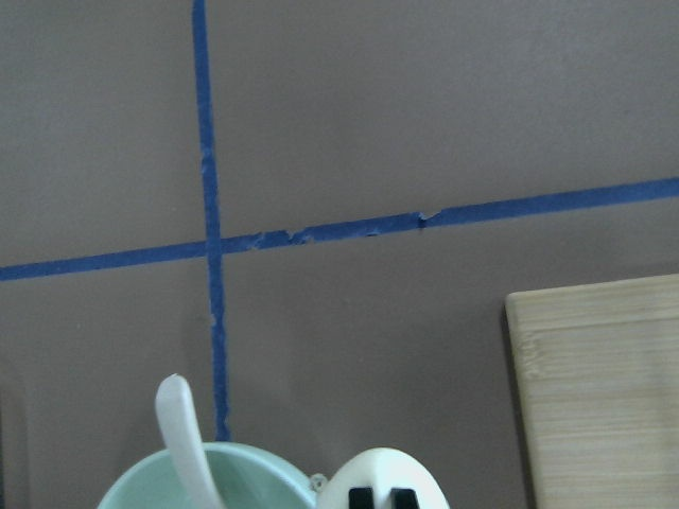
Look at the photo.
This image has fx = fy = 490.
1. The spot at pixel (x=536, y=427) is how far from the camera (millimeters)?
Approx. 232 millimeters.
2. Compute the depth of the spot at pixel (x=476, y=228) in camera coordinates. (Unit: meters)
Approx. 0.268 meters.
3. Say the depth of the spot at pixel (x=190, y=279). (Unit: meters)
Approx. 0.305 meters.
